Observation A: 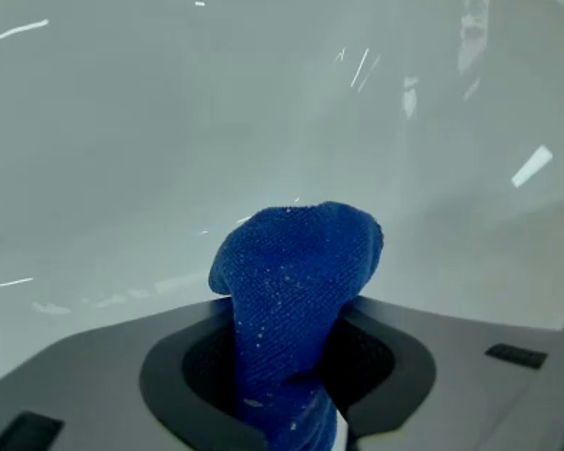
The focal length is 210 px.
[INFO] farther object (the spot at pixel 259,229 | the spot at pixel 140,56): The spot at pixel 140,56
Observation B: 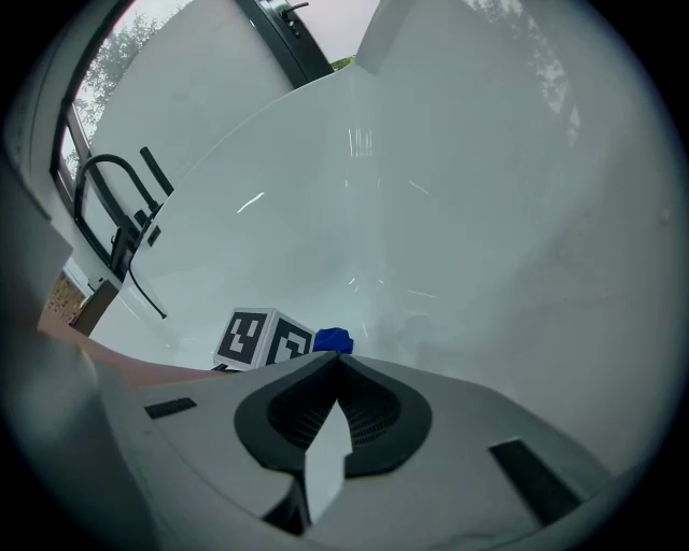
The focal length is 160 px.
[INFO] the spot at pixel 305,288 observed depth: 40.2 cm
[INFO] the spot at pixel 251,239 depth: 34.4 cm
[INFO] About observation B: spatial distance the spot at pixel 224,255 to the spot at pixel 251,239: 9.7 cm
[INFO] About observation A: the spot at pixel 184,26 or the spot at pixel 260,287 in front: The spot at pixel 260,287
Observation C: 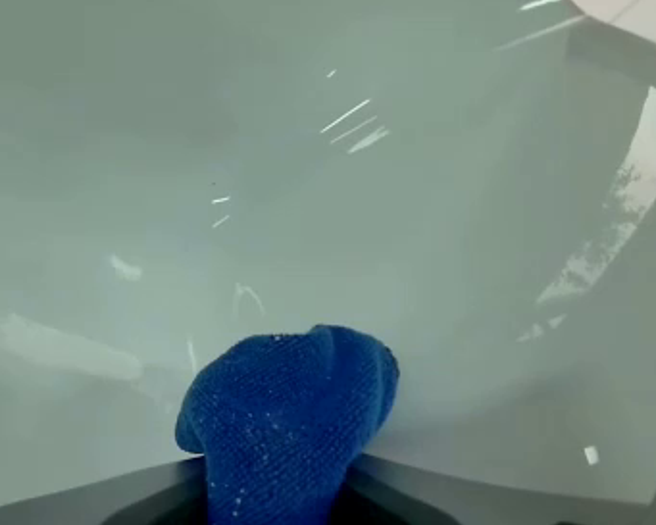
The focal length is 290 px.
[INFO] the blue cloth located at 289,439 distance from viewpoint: 7.2 cm
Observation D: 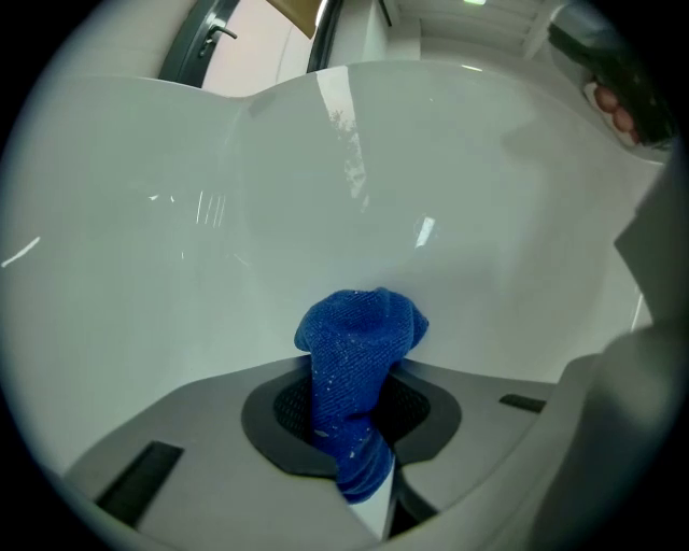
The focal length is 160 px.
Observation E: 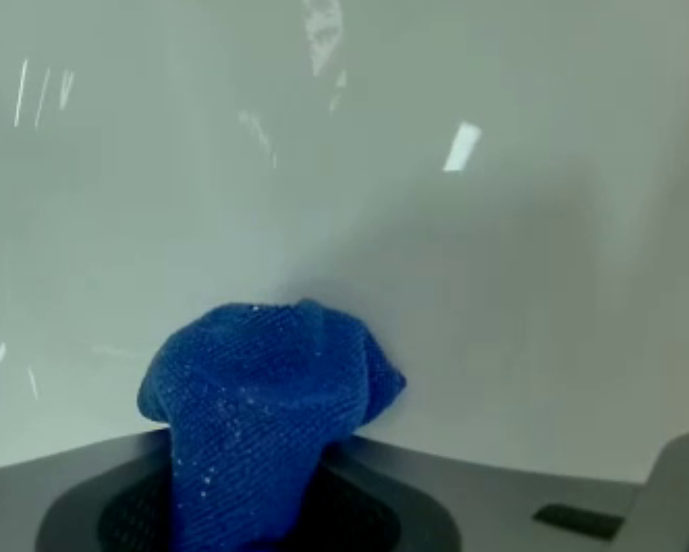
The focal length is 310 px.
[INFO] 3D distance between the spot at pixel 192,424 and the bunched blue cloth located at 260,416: 1.8 cm
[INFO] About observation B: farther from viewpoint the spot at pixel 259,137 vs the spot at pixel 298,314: The spot at pixel 298,314
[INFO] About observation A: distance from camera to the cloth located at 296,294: 8.2 cm
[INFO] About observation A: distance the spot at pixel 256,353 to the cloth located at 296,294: 2.8 cm
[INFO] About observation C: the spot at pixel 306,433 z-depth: 7.4 cm
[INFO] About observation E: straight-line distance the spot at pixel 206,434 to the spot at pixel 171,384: 1.7 cm
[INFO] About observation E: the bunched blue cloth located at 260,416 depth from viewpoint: 7.3 cm
